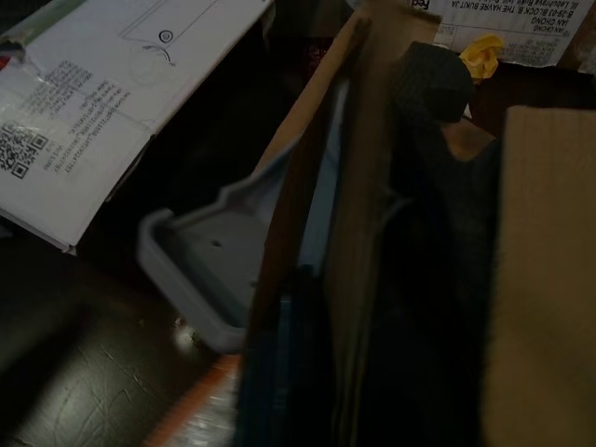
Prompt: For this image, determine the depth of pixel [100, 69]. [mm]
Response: 185 millimetres

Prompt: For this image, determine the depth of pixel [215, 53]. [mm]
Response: 188 millimetres

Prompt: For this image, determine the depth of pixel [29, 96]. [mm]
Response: 178 millimetres

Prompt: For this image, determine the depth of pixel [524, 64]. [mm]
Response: 233 millimetres

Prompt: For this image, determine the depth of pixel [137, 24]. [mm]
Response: 195 millimetres

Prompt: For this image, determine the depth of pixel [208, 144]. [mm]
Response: 212 millimetres

